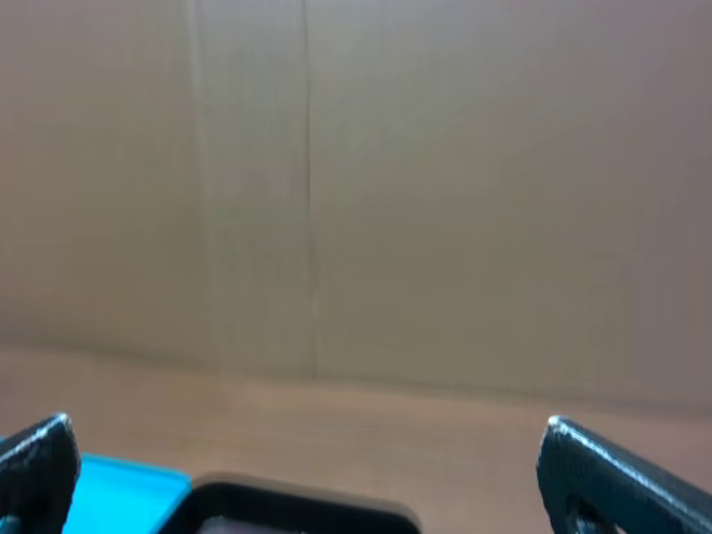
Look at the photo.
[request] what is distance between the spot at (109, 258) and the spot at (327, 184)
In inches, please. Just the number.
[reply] 14.2
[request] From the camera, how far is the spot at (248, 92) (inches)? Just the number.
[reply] 23.1
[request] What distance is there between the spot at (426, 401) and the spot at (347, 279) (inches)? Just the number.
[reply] 7.2
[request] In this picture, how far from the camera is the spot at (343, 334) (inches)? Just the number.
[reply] 25.8
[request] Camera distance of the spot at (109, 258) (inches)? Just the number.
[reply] 27.3
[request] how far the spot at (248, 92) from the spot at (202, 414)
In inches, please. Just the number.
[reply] 15.8
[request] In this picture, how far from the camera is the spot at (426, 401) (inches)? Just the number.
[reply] 24.5
